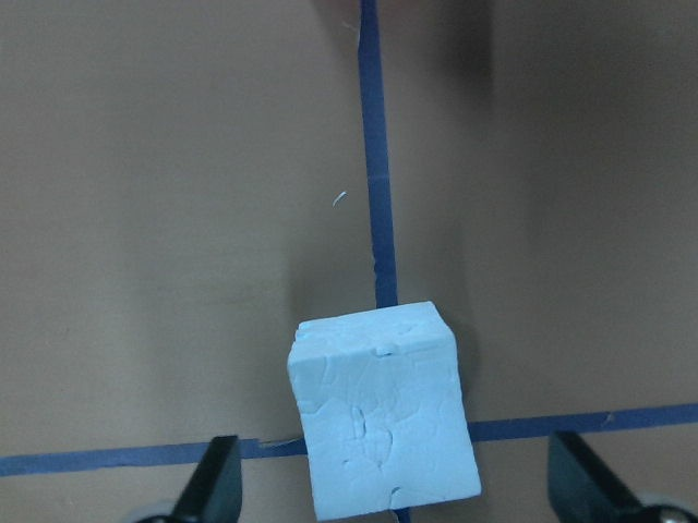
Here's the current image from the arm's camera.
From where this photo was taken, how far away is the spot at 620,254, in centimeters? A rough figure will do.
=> Around 23 cm
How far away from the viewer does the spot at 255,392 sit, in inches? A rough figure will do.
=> Around 9 in
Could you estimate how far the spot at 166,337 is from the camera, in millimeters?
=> Around 231 mm
